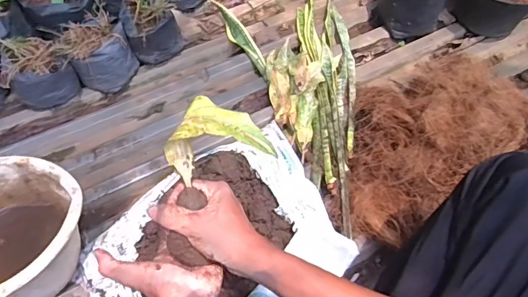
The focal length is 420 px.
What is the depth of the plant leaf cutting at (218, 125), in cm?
44.1
